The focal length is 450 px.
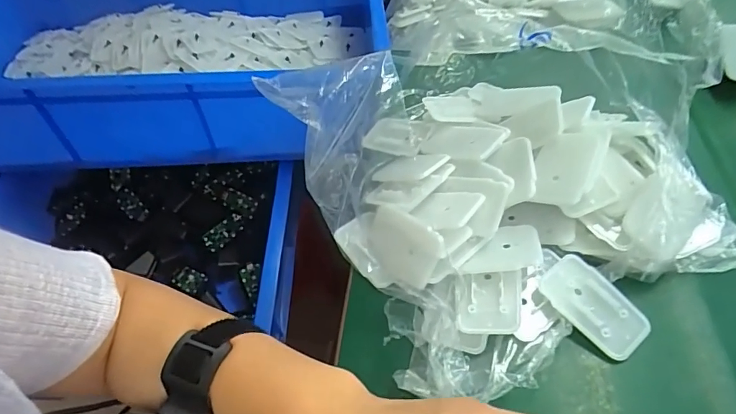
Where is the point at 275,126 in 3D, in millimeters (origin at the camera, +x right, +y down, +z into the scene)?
(-114, -99, 558)

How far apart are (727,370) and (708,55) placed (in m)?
0.190

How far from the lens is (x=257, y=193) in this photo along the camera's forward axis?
0.672m

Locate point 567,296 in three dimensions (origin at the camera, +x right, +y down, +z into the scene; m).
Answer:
(0.135, 0.060, 0.308)

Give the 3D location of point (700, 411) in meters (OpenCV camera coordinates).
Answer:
(0.195, 0.120, 0.267)

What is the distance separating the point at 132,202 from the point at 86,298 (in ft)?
1.482

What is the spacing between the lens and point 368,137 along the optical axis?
1.442 ft

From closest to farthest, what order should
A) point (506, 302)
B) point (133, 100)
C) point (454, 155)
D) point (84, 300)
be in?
point (84, 300), point (506, 302), point (454, 155), point (133, 100)

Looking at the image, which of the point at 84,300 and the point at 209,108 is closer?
the point at 84,300

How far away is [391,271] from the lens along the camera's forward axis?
1.094 feet

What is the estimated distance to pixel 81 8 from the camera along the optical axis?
76.4 centimetres

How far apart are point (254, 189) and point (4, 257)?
1.467ft

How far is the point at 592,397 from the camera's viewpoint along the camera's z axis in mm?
277

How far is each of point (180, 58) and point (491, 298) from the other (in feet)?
1.818

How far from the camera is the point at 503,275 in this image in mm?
313

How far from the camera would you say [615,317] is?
11.78 inches

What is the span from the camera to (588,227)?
0.337m

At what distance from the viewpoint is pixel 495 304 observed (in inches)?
12.00

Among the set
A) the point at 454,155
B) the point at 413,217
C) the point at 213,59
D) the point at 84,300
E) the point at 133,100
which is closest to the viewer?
the point at 84,300

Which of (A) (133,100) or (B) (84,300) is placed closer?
(B) (84,300)

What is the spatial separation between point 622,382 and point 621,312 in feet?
0.147

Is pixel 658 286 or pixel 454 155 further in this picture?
pixel 454 155

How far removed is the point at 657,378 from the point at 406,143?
0.256m
